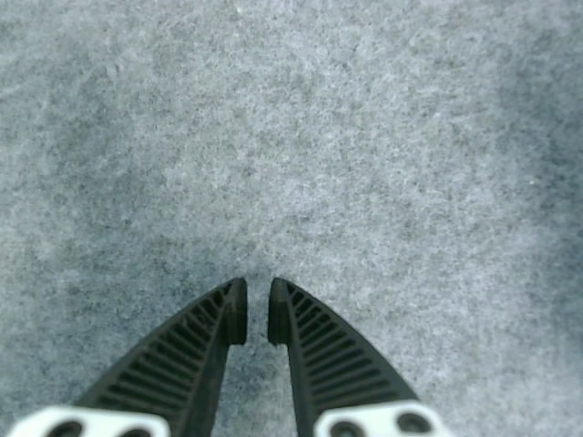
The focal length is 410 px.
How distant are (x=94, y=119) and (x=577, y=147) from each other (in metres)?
0.174

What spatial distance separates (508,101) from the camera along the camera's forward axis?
0.141 meters

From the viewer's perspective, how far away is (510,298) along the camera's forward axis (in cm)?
13.4

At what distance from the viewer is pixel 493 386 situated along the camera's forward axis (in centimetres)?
13.1

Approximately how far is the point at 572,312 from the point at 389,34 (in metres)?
0.111

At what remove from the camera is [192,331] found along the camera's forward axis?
0.338 ft

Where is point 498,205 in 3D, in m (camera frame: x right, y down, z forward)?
(0.071, -0.003, 0.138)

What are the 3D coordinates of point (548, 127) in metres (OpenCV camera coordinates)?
(0.088, -0.029, 0.138)

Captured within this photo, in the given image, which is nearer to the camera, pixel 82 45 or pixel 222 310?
pixel 222 310

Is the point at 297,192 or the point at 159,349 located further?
the point at 297,192

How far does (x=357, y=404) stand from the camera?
82 mm

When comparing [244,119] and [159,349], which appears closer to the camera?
[159,349]

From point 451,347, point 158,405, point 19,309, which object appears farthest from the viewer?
point 19,309

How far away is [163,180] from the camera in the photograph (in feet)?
0.516

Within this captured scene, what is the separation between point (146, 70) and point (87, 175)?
0.047m

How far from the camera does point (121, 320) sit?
15.3 centimetres

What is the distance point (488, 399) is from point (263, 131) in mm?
117

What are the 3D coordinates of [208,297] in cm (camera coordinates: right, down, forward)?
(-2.2, 2.3, 11.7)

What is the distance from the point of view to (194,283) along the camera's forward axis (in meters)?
0.151

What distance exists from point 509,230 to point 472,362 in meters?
0.044

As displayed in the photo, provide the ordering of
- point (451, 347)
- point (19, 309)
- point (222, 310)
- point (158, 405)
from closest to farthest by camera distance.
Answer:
point (158, 405), point (222, 310), point (451, 347), point (19, 309)

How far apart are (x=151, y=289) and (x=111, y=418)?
0.270 ft

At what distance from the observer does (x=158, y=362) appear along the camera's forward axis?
0.092 m
